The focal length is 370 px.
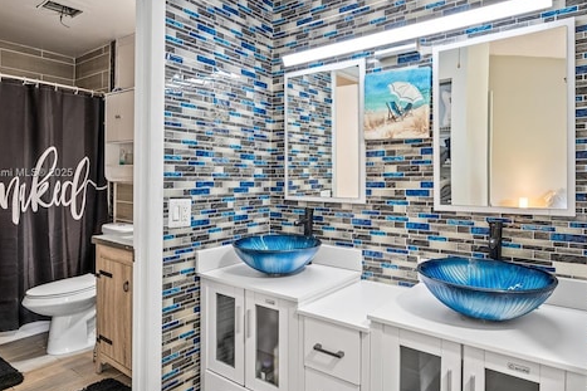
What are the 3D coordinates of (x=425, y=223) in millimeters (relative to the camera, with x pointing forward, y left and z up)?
(1661, -598, -122)

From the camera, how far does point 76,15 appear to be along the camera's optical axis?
2.73 meters

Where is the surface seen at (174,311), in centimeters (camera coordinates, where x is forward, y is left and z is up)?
(177, 54, -52)

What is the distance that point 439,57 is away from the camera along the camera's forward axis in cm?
158

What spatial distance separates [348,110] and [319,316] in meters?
1.03

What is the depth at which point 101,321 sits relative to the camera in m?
2.50

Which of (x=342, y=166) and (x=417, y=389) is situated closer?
(x=417, y=389)

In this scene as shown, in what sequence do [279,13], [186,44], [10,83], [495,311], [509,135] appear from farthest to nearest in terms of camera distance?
[10,83] > [279,13] > [186,44] > [509,135] > [495,311]

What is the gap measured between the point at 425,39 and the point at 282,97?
87cm

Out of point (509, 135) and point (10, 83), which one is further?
point (10, 83)

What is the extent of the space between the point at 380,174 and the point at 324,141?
1.21ft

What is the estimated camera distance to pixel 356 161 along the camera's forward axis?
1.88 m

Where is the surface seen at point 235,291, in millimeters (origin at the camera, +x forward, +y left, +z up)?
(1709, 253, -421)

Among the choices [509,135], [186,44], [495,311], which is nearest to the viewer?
[495,311]

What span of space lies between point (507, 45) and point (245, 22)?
1.33 m

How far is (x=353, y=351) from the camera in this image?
1343 mm

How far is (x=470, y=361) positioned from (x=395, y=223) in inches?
29.4

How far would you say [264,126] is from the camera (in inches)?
86.4

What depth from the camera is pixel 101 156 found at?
11.2ft

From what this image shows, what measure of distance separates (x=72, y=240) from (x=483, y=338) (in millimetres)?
3265

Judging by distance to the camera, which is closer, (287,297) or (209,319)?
(287,297)

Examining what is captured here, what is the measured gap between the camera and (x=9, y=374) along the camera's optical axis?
2558 millimetres

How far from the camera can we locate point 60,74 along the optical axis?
11.7 feet
